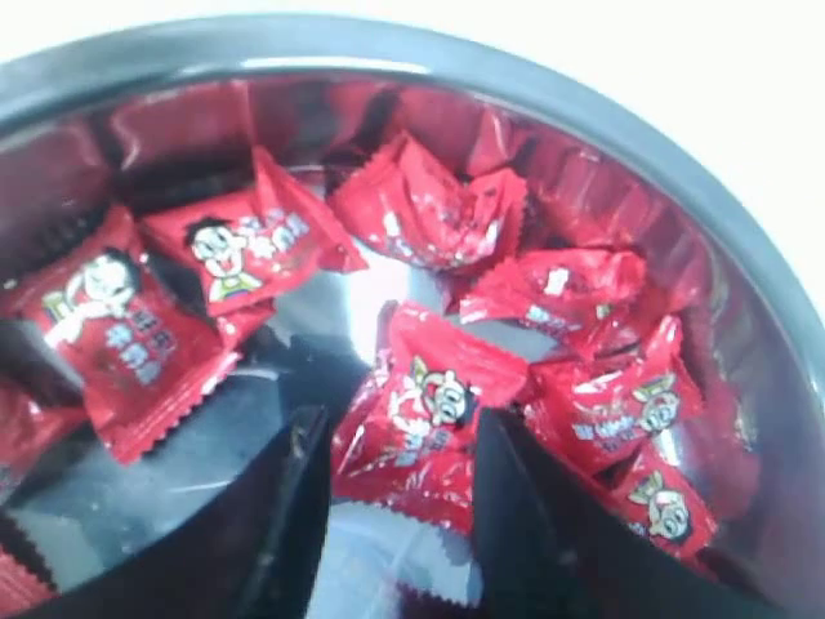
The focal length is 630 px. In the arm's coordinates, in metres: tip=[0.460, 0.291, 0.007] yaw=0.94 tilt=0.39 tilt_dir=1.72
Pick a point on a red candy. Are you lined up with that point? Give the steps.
Red candy: at (253, 244)
Where the gripper would land: (401, 446)
Gap right in the picture ~ -0.028 m
Gap up in the picture ~ 0.039 m
Picture right, in the arm's axes = (cos(yaw), sin(yaw)) = (cos(0.94), sin(0.94)) = (0.590, 0.808)
Picture up, in the arm's axes = (-sin(yaw), cos(yaw)) = (-0.808, 0.590)
Move = gap right * picture right + gap up * picture up = -0.028 * (0.590, 0.808) + 0.039 * (-0.808, 0.590) = (-0.048, 0.000) m
New position = tip + move = (0.460, 0.291) + (-0.048, 0.000) = (0.412, 0.291) m
Length of the move = sqrt((-0.048)**2 + 0.000**2) = 0.048 m
Lined up (within 0.02 m)? 0.048 >= 0.02, so no
